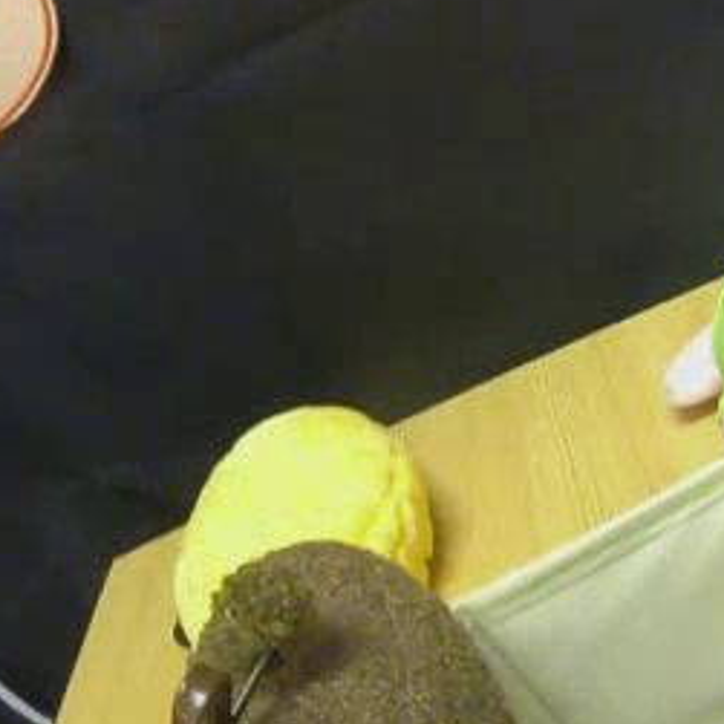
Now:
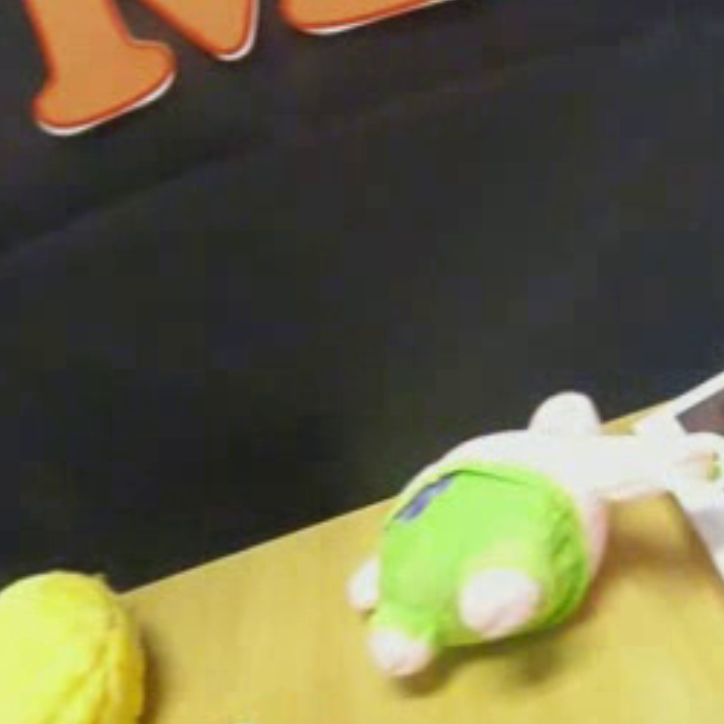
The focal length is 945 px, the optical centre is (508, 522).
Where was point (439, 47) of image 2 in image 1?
out of view
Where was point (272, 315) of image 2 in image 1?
[513, 128]
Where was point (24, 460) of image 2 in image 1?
[236, 315]
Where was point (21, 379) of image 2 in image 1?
[228, 224]
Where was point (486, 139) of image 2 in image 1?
out of view
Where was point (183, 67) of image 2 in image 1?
out of view
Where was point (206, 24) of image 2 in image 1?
out of view
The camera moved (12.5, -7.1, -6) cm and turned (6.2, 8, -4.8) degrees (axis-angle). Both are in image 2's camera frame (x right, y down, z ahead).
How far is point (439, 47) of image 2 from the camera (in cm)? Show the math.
Match in image 1: out of view, so can't triangulate
Depth by eye ~ 61.6 cm
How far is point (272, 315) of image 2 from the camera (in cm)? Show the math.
Match in image 1: (513, 128)
Lens distortion: too large to triangulate
Depth by eye ~ 72.0 cm
